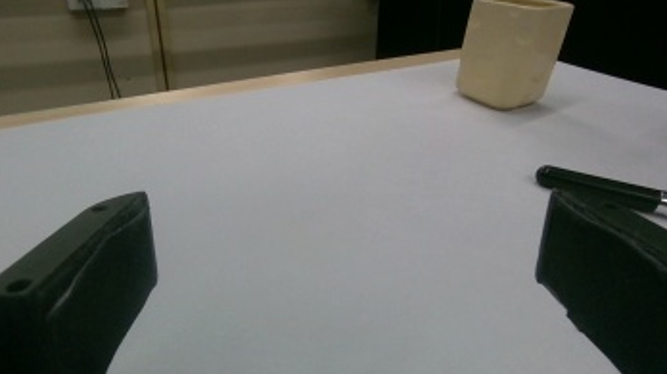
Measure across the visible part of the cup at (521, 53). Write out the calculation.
Physical span ≈ 9.5 cm
Endpoints: (465, 39), (554, 61)
Span in pixels = √((554 − 465)² + (61 − 39)²) = 92 px
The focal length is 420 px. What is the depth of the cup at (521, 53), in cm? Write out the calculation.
Depth = focal length × physical span ÷ span in pixels = 420 × 9.5 ÷ 92 = 43.4 cm
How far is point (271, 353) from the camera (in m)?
0.192
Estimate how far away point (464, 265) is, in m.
0.246
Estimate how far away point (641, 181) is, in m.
0.339
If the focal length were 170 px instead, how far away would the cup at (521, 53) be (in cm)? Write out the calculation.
Depth = focal length × physical span ÷ span in pixels = 170 × 9.5 ÷ 92 = 17.6 cm
